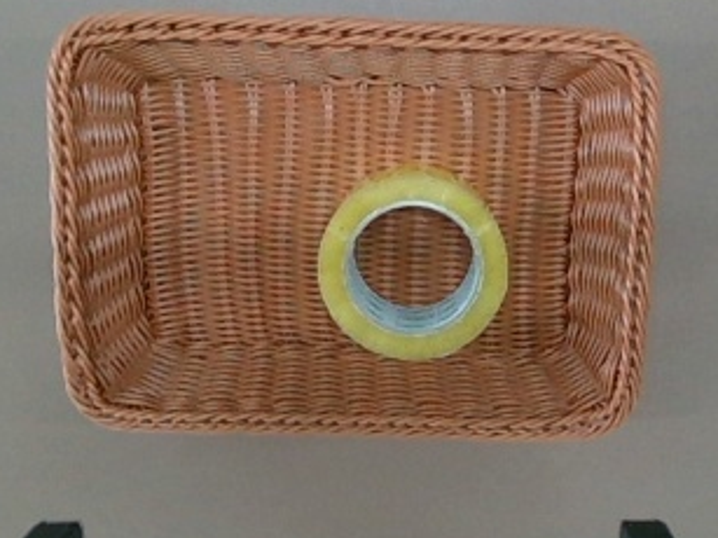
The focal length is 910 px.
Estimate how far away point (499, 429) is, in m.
0.54
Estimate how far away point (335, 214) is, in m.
0.53
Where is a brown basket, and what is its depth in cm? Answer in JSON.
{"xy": [209, 136], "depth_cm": 56.3}
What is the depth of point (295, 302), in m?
0.58
